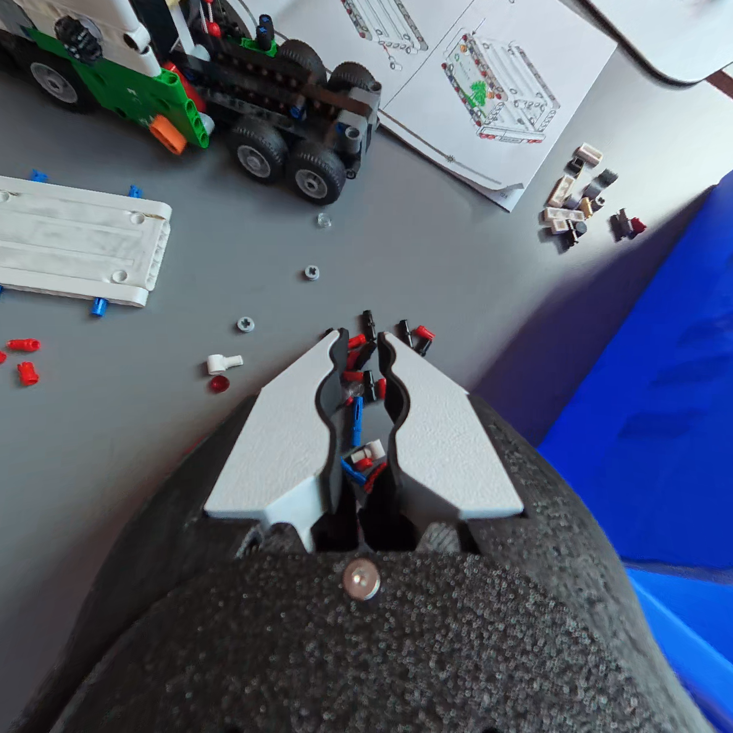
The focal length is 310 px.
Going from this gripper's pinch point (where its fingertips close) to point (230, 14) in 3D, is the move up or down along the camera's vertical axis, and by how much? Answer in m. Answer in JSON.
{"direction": "up", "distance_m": 0.195}

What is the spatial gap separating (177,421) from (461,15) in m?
0.317

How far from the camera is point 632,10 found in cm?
23.3

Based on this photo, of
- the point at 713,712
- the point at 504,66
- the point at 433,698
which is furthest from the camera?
the point at 504,66

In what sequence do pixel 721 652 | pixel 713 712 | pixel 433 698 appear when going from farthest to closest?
pixel 721 652 > pixel 713 712 > pixel 433 698

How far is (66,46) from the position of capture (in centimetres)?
11.7

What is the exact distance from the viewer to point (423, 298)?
172 mm

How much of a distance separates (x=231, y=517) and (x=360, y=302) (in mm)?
126

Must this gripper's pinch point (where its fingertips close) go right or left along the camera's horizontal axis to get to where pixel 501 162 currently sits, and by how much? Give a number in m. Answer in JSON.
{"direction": "right", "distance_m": 0.086}

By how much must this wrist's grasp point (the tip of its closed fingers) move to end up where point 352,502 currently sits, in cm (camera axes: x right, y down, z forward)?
(-0.6, 7.9, -0.7)

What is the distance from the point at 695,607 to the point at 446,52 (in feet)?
1.146

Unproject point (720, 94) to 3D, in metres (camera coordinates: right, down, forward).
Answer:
(0.263, -0.202, 0.229)

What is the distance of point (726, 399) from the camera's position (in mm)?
84

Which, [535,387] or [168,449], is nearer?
[168,449]

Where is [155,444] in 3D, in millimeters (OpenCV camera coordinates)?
(-98, 36, 143)

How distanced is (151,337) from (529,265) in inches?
8.32

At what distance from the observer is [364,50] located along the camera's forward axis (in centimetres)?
19.9

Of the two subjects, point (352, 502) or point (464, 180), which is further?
point (464, 180)

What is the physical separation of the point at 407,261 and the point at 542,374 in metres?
0.098

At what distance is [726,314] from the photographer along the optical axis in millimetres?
108

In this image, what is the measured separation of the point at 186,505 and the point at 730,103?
414mm

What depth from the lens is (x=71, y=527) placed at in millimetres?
132

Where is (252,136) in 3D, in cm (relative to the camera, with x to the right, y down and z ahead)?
(-5.5, -11.1, 14.9)

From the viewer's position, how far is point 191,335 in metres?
0.155

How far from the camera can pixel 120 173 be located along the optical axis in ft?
0.557

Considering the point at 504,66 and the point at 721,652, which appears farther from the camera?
the point at 504,66

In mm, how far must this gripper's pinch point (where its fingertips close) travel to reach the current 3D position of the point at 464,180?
124
